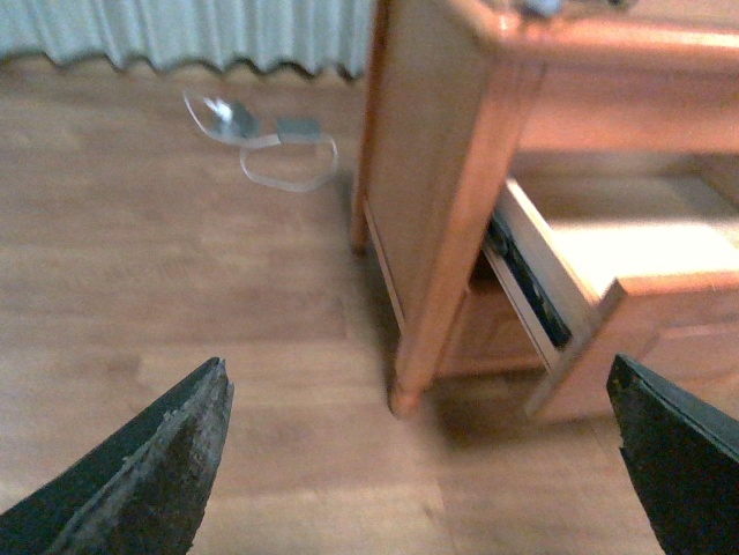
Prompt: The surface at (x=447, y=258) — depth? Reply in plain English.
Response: The camera is 16.5 in from the surface at (x=447, y=258).

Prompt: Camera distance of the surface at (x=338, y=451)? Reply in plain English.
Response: Approximately 23.8 in.

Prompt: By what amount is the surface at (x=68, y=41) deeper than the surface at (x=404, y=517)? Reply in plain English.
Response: That's about 29.9 in.

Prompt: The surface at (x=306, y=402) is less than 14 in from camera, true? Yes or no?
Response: No

